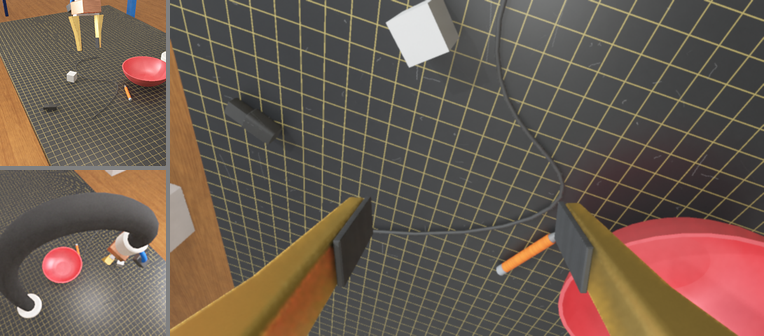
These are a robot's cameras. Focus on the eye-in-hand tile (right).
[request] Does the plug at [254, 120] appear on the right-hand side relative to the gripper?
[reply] no
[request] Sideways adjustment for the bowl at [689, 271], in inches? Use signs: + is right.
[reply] 7.2
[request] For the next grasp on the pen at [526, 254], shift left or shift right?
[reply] right
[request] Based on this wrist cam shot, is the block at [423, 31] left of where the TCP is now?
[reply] yes
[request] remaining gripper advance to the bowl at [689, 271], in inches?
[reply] 4.8
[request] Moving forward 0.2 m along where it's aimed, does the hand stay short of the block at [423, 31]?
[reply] no
